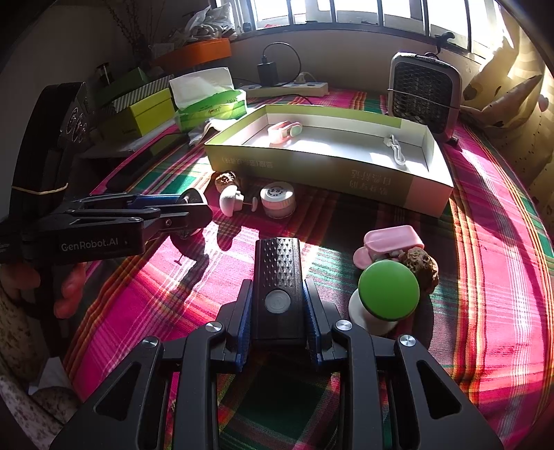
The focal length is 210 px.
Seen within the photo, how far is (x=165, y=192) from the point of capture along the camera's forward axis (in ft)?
0.753

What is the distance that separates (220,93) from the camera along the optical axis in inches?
13.68

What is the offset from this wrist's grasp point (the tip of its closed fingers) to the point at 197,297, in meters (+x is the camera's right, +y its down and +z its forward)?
(-0.054, 0.008, 0.005)

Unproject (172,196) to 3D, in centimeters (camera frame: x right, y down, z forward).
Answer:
(-9.5, -3.3, 18.0)

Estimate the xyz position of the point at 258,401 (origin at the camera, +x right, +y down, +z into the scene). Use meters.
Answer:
(-0.009, 0.090, 0.087)

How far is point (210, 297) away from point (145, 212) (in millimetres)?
69

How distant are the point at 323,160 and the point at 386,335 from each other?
0.136 meters

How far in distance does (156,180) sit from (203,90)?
0.217 meters

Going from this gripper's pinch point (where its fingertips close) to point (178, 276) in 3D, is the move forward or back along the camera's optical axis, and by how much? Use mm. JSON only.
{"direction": "forward", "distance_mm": 19}

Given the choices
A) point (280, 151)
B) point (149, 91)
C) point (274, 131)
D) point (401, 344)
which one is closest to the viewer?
point (401, 344)

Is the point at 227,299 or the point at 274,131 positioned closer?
the point at 227,299

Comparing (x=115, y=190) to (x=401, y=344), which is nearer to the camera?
(x=401, y=344)

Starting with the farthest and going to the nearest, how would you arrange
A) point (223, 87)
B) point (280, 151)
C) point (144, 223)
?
point (223, 87)
point (280, 151)
point (144, 223)

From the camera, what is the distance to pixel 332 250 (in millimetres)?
146

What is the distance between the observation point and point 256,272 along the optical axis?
0.116m

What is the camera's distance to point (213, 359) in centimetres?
6.5

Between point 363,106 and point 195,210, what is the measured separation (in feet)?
1.336

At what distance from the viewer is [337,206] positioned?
173 millimetres

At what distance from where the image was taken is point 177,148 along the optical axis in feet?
1.039

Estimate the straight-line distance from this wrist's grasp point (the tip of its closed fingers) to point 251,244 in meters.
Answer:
0.045

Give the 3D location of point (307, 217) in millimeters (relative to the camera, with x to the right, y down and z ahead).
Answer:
(26, -12, 170)

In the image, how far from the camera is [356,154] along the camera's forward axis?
22.2 centimetres

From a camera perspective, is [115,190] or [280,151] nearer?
[280,151]

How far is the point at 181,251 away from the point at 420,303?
0.595ft

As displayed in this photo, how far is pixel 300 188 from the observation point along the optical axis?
19.3cm

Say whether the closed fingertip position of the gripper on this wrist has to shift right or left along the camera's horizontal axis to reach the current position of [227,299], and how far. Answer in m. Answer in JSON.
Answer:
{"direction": "left", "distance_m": 0.032}

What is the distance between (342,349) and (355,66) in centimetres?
67.9
